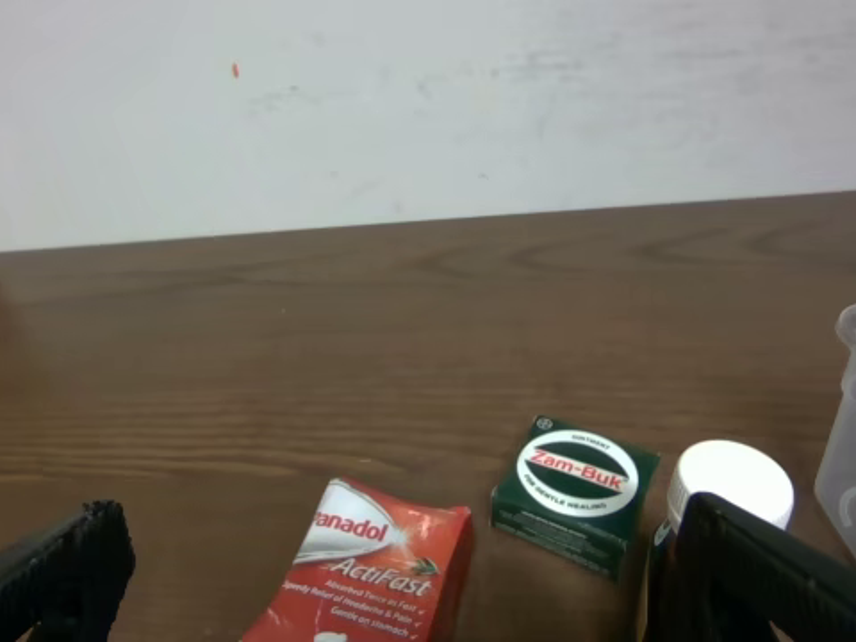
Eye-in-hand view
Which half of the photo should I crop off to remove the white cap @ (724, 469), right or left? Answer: right
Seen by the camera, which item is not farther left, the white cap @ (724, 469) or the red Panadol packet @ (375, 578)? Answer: the white cap
